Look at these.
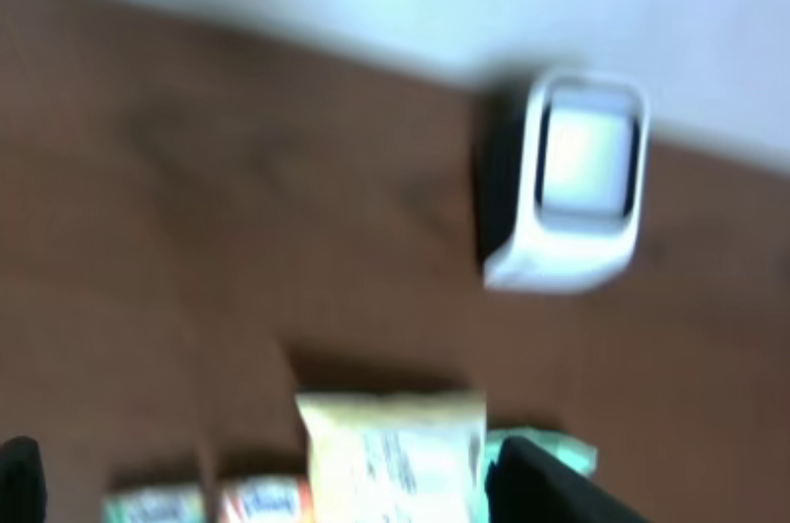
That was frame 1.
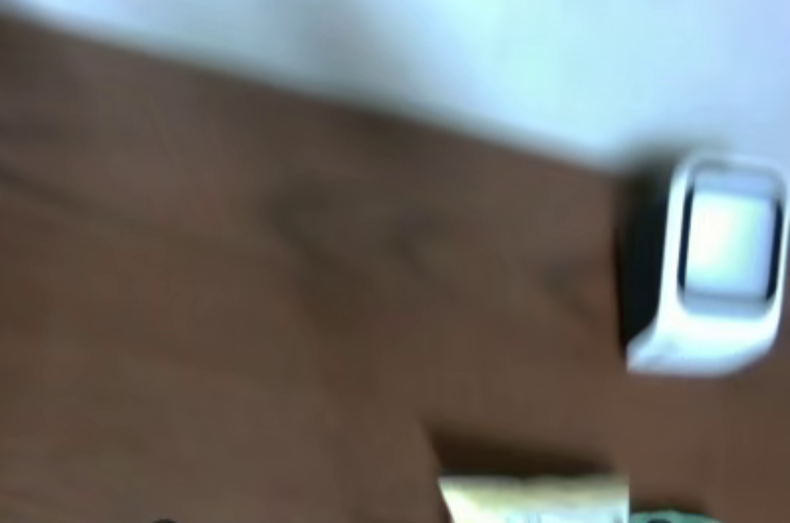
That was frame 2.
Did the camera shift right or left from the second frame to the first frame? right
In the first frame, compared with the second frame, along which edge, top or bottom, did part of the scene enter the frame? bottom
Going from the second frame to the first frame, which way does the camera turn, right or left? right
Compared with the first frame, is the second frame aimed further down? no
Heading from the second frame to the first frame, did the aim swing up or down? down
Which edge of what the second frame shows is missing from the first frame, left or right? left
